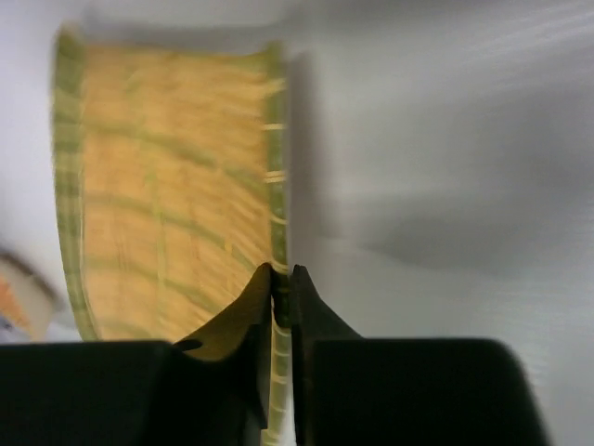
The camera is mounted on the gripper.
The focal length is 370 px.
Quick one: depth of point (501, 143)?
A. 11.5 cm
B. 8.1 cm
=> A
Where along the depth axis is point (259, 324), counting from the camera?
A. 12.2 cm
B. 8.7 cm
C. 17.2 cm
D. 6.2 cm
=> B
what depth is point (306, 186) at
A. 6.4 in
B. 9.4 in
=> A
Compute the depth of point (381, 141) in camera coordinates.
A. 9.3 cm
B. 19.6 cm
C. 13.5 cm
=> C
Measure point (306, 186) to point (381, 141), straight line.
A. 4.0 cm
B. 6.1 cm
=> A
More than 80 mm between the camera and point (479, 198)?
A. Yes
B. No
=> A
